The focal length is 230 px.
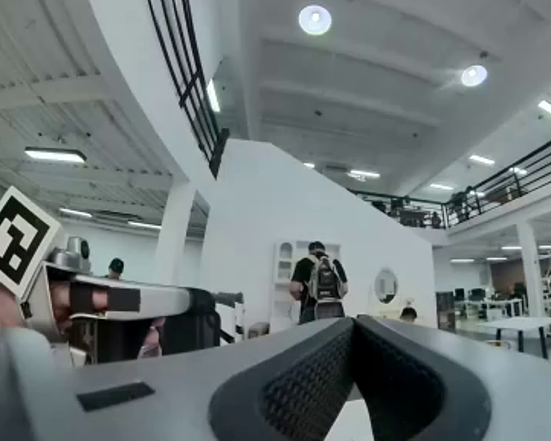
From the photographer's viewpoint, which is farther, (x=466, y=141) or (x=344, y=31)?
(x=466, y=141)

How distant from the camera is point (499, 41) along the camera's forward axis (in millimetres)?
2364

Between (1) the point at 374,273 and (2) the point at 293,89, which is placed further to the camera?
(2) the point at 293,89

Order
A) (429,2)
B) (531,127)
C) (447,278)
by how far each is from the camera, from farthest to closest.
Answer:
1. (447,278)
2. (531,127)
3. (429,2)

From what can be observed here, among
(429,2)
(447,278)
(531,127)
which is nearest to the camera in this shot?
(429,2)

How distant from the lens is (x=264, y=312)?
3261 millimetres

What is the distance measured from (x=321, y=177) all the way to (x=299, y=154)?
4.570 m

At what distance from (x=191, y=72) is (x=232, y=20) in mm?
1612

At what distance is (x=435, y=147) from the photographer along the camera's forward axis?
5.694 m

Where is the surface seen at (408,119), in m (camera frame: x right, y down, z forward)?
(3.681, -2.971, 5.484)

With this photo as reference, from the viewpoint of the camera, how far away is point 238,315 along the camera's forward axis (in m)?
2.924

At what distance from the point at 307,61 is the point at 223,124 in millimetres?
3330

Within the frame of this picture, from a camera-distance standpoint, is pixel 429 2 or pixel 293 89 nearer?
pixel 429 2

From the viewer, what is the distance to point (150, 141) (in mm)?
2172

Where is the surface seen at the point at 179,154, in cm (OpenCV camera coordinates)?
(-108.0, -69.2, 255.8)

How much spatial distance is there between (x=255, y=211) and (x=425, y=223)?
4758 mm

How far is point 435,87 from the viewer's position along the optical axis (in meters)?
4.268

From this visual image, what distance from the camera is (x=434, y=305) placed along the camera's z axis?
3265mm

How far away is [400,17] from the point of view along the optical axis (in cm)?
314.6

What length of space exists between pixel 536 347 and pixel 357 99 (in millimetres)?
6901

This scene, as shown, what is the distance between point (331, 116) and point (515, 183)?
5284 mm

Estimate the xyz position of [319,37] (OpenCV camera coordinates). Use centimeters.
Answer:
(69.7, -403.4, 419.0)

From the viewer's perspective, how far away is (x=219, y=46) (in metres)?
3.593
